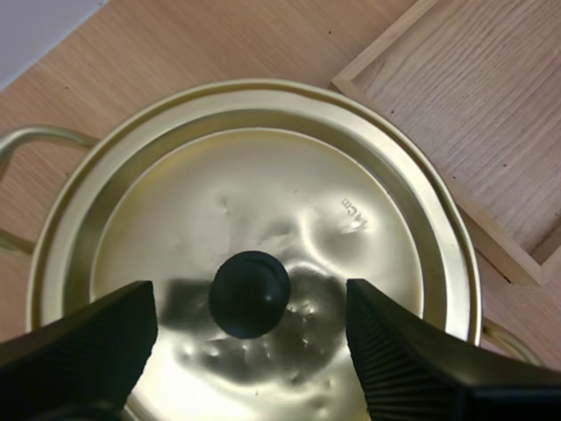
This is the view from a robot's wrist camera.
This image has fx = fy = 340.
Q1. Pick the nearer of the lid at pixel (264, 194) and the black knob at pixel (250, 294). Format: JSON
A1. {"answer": "black knob"}

